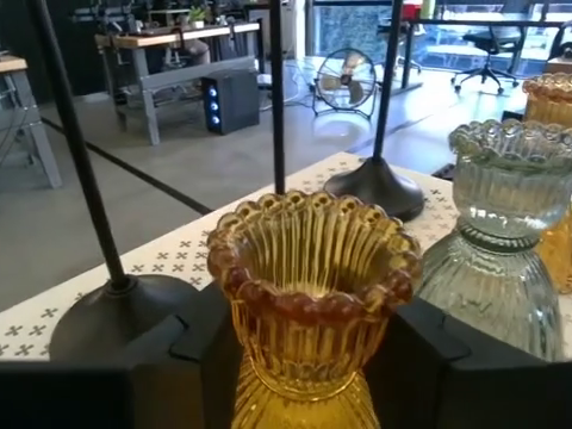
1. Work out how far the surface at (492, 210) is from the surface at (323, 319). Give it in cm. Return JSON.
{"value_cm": 7.8}
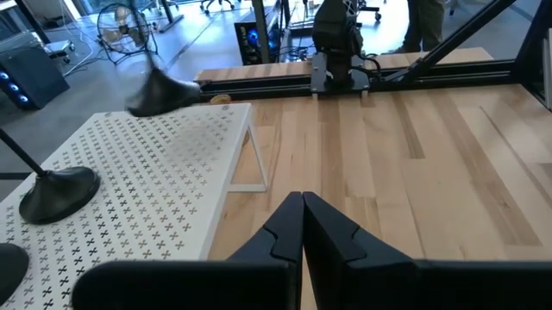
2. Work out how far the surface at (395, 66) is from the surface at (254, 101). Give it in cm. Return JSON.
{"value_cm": 37.0}
